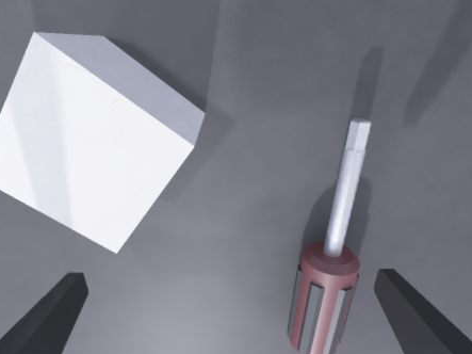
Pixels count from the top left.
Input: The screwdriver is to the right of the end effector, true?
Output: Yep
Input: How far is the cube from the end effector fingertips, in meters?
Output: 0.065 meters
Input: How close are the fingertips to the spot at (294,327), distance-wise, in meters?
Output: 0.059 meters
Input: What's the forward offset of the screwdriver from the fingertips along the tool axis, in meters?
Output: 0.014 meters
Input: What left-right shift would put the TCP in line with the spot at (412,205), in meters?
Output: Right: 0.080 meters
